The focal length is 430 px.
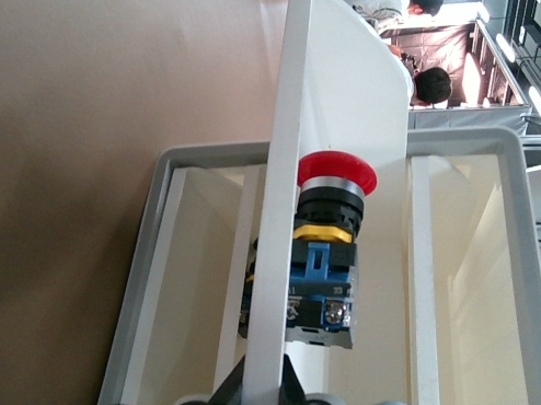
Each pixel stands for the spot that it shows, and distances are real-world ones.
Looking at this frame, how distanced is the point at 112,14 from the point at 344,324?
279mm

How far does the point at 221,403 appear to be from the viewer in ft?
0.413

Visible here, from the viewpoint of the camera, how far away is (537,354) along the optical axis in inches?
9.52

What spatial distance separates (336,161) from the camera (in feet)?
0.636

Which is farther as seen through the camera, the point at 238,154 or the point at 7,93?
the point at 238,154

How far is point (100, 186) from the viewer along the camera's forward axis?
11.93 inches

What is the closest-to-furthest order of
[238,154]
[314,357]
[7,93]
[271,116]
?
[7,93] → [314,357] → [238,154] → [271,116]

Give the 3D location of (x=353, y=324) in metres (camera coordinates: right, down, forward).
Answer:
(0.035, 0.052, 0.177)

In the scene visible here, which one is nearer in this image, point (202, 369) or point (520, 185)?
point (520, 185)

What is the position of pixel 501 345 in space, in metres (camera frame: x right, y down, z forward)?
(0.174, 0.108, 0.306)

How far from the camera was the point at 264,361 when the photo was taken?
0.138m

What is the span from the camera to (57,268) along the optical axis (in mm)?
264

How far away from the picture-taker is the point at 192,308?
0.379 metres

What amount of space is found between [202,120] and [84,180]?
0.637 ft

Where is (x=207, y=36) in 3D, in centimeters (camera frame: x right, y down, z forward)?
(-6.9, -18.2, 47.7)

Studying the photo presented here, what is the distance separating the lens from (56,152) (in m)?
0.265

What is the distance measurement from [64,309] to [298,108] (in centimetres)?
19.5

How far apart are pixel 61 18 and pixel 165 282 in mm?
194

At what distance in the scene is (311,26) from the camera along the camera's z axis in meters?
0.231

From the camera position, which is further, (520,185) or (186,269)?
(186,269)

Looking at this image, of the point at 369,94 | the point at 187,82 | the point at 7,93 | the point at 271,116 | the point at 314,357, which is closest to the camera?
the point at 7,93

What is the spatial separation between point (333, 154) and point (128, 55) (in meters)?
0.218

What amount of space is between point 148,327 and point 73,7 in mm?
223
